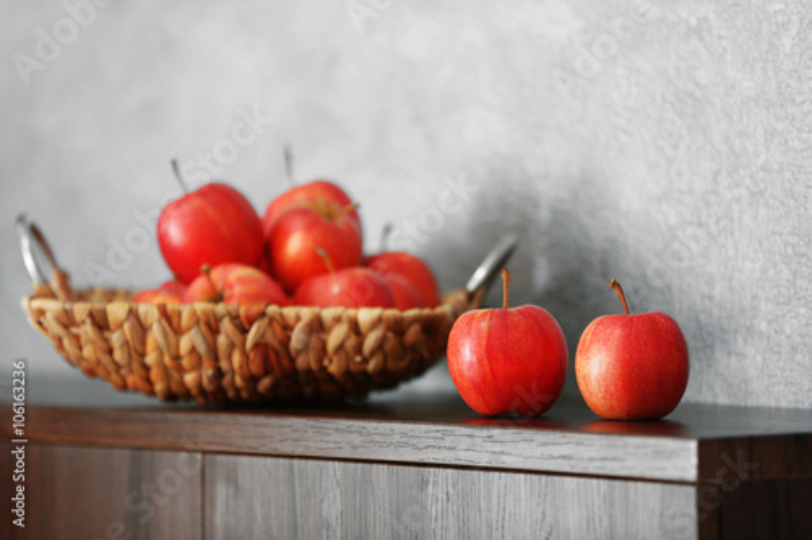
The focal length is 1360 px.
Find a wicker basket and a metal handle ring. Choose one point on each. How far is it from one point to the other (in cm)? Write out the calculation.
Wicker basket: pixel (237, 344), depth ≈ 85.6 cm
Metal handle ring: pixel (34, 250), depth ≈ 102.3 cm
Gap in the image plane ≈ 18.3 cm
Depth gap = 102.3 - 85.6 = 16.7 cm
Distance = √(gap in the image plane² + depth gap²) = √(18.3² + 16.7²) = 24.8 cm
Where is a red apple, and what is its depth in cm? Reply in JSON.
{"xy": [507, 359], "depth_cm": 76.6}
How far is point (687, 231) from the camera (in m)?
0.942
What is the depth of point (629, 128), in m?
0.973
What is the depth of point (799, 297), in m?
0.896
